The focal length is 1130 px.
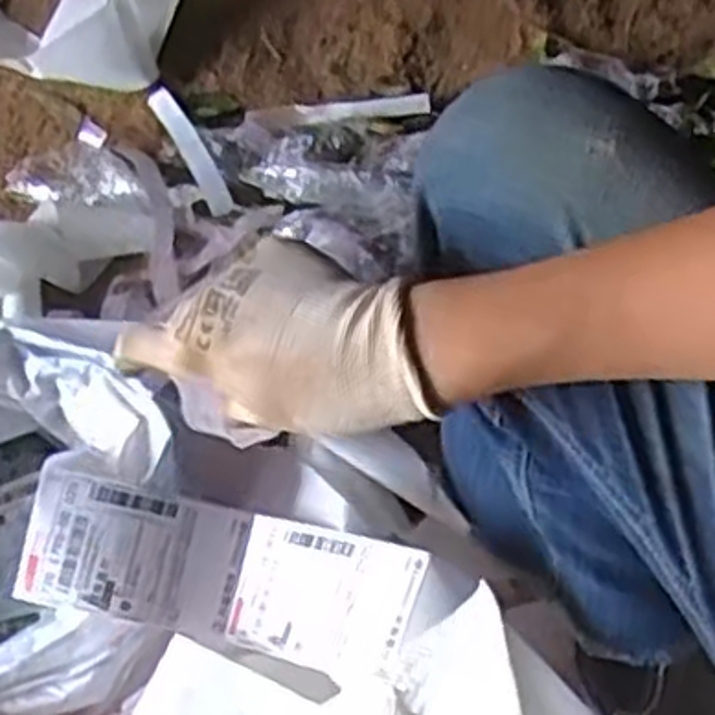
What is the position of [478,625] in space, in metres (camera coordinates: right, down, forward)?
(0.038, 0.084, 0.360)

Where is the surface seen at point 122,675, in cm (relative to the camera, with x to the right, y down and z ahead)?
(-13.7, 18.5, 68.1)

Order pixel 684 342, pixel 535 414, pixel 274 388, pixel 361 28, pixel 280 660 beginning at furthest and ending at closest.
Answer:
1. pixel 361 28
2. pixel 280 660
3. pixel 535 414
4. pixel 274 388
5. pixel 684 342

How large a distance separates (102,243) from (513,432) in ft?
1.628

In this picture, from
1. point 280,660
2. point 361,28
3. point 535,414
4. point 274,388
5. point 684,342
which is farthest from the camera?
point 361,28

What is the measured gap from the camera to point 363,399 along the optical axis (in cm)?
45.2

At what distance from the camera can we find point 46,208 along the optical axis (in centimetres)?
93.2

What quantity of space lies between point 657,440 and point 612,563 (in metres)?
0.130

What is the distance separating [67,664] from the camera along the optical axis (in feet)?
2.213

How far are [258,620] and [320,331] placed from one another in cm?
27.3

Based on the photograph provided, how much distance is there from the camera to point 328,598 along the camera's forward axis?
2.128 feet

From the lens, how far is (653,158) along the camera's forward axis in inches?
19.18

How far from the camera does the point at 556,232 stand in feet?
1.590

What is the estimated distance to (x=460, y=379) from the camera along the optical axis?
17.29 inches

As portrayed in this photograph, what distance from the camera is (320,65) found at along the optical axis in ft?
3.300

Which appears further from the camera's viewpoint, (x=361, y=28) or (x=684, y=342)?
(x=361, y=28)

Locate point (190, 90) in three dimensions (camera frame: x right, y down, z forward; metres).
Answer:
(-0.146, -0.233, 0.993)

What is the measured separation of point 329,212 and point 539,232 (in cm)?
42.4

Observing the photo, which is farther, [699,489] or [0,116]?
[0,116]

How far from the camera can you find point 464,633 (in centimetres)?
36.4

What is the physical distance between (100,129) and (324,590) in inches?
19.45

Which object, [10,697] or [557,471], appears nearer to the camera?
[557,471]

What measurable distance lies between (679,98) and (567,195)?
513 millimetres
